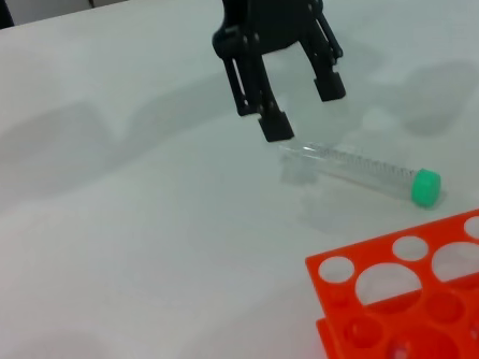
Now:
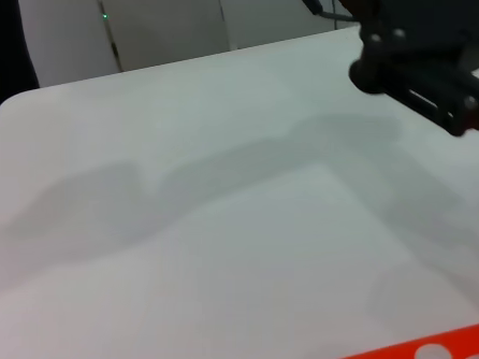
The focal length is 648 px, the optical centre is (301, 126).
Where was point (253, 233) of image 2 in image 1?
[235, 156]
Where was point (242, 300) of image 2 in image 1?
[226, 217]
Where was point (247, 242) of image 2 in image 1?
[229, 164]
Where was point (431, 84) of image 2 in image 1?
moved
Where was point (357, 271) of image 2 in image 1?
[337, 186]
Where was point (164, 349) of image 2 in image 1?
[152, 265]
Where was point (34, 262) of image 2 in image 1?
[18, 192]
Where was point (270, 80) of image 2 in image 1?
hidden
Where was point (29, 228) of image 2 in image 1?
[11, 161]
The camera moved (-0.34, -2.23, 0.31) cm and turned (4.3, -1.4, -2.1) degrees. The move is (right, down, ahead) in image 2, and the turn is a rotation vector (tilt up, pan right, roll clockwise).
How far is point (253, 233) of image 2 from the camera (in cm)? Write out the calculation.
Match in image 1: (235, 156)
Lens distortion: small
With the camera's turn undone = (235, 156) rotated by (-4.3, 1.4, 2.1) degrees = (249, 203)
Disparity in y = 203 - 233 = -30 px
Pixels from centre = 203 - 126 = 77 px
Depth = (focal length × move down - pixels from centre × move ahead) / disparity = (648 × (-2.23) - 77 × 0.31) / (-30) = (-1445.04 - 23.87) / (-30) = -1468.91 / (-30) = 49.0 cm
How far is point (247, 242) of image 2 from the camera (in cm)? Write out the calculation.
Match in image 1: (229, 164)
Lens distortion: small
With the camera's turn undone = (229, 164) rotated by (-4.3, 1.4, 2.1) degrees = (242, 211)
Disparity in y = 211 - 242 = -31 px
Pixels from centre = 211 - 126 = 85 px
Depth = (focal length × move down - pixels from centre × move ahead) / disparity = (648 × (-2.23) - 85 × 0.31) / (-31) = (-1445.04 - 26.35) / (-31) = -1471.39 / (-31) = 47.5 cm
